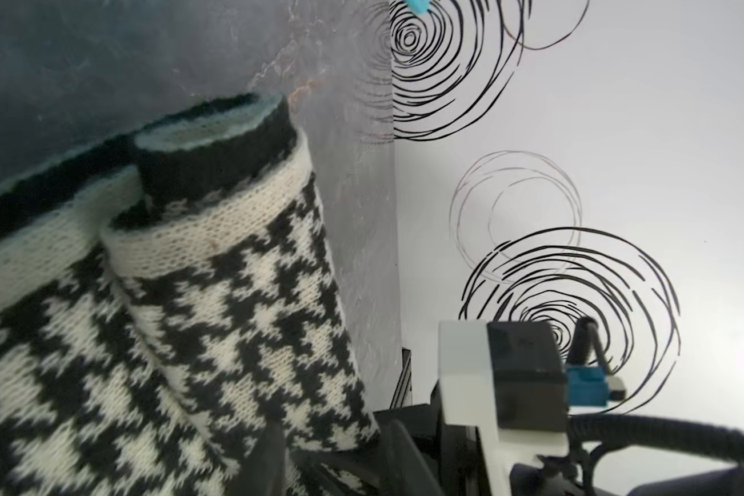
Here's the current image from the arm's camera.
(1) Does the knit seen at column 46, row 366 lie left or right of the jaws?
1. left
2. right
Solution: 1. left
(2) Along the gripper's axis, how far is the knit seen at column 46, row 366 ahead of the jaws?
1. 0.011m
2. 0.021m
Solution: 2. 0.021m
